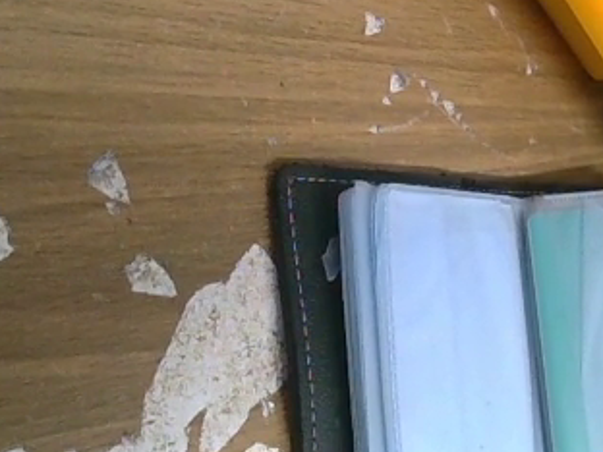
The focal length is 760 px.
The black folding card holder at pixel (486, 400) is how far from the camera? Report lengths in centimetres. 17.9 cm
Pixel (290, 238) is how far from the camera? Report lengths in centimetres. 15.8 cm
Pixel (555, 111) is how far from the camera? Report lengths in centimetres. 23.4 cm
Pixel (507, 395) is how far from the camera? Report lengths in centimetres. 18.6 cm
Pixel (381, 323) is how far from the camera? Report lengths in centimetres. 15.9 cm
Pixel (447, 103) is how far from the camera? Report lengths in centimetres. 20.1 cm
